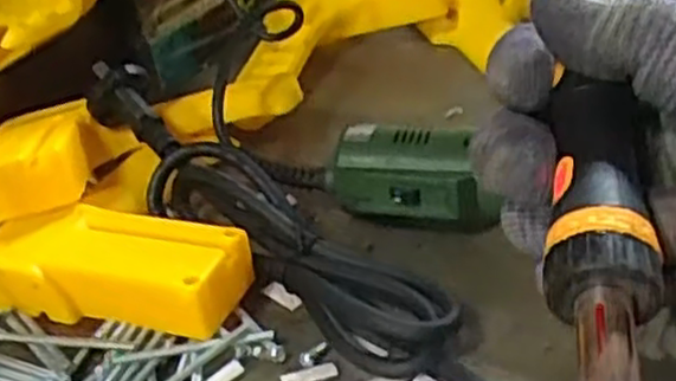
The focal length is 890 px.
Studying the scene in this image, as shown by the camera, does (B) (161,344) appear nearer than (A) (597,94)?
No

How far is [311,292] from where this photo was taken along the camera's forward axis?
340 millimetres

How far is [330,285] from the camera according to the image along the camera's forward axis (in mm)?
334

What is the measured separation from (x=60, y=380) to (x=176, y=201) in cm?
10.4

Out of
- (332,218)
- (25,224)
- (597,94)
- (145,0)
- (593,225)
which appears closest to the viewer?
(593,225)

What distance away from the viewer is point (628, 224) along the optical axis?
0.188 m

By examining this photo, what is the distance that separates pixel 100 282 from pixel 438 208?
0.139 meters

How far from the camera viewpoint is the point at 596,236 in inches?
7.31

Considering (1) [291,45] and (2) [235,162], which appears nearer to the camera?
(2) [235,162]

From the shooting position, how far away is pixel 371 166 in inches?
14.88

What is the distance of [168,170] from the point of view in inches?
15.73

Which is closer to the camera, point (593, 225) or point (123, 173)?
point (593, 225)

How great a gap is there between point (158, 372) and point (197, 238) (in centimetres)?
5.3

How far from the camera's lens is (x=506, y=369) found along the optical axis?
0.310m

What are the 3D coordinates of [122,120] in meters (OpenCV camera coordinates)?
(-0.104, -0.034, 0.429)

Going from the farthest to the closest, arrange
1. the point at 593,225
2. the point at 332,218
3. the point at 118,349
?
the point at 332,218 → the point at 118,349 → the point at 593,225

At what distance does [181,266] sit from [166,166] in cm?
8.0

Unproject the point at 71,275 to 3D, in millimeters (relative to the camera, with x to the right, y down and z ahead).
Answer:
(-103, 33, 343)

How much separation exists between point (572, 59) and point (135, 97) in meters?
0.252

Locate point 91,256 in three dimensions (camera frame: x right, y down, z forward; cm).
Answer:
(-9.6, 2.6, 34.7)

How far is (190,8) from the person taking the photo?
1.744 feet

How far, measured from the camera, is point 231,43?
1.879 ft
